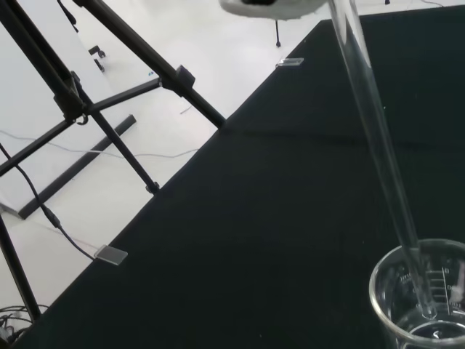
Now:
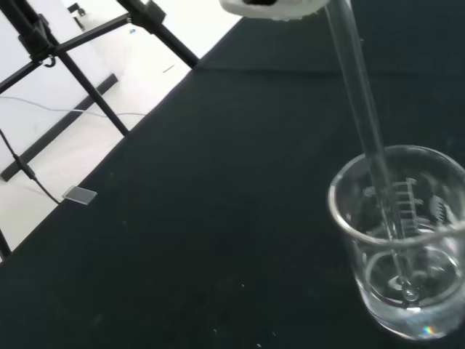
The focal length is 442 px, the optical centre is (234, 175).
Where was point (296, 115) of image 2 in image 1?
[322, 182]
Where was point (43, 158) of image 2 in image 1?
[62, 196]
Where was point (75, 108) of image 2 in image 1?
[93, 149]
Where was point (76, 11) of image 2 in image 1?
[96, 54]
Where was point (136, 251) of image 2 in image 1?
[168, 317]
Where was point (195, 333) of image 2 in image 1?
out of view
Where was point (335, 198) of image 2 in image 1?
[374, 289]
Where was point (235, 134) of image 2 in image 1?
[263, 198]
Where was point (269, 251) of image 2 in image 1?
[302, 324]
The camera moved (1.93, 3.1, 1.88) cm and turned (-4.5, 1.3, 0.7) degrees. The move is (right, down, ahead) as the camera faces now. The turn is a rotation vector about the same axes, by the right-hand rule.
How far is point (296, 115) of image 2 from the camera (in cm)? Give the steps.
Match in image 1: (322, 182)
Lens distortion: small
With the camera's turn undone = (322, 182) rotated by (4.5, -1.3, -0.7) degrees = (312, 146)
Parallax in y = 146 - 115 = 31 px
Pixels from centre = 146 - 175 = -29 px
Depth = (focal length * move down - pixels from centre * move ahead) / parallax = (442 * 3.1 - (-29) * 1.88) / 31 = (1370.2 - (-54.52)) / 31 = 1424.72 / 31 = 46.0 cm
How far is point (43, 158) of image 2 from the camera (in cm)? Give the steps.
Match in image 1: (62, 196)
Lens distortion: small
With the camera's turn undone = (62, 196) rotated by (4.5, -1.3, -0.7) degrees = (51, 163)
Parallax in x = 51 - 43 = 8 px, too small to triangulate
Depth by eye ~ 214.6 cm
